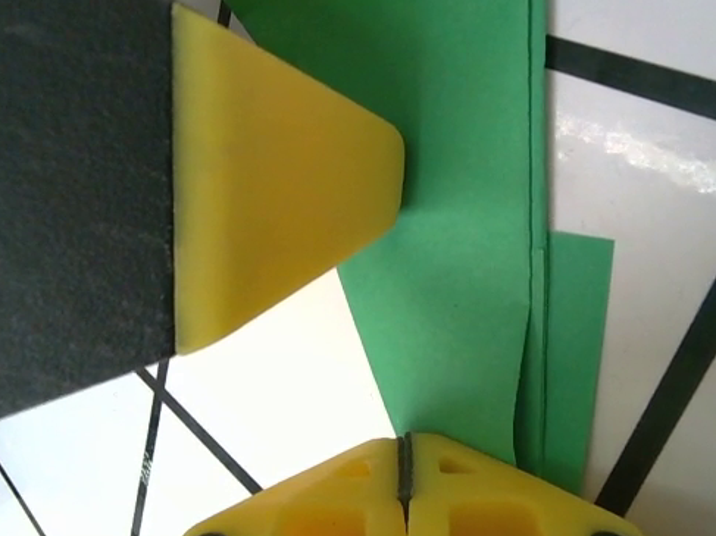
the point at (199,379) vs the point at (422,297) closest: The point at (422,297).
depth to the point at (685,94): 64 mm.
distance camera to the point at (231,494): 134 mm.
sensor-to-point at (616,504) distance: 76 mm.
